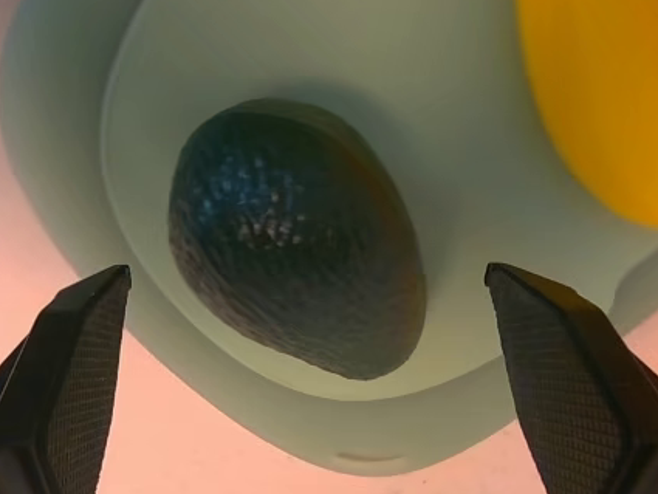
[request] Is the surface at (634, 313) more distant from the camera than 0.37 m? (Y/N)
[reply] N
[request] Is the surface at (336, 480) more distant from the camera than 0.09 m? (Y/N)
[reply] Y
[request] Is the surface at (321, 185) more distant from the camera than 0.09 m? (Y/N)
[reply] Y
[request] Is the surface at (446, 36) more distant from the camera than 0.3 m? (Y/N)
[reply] N
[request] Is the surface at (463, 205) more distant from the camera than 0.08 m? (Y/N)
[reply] Y
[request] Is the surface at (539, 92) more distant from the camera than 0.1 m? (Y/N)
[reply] Y
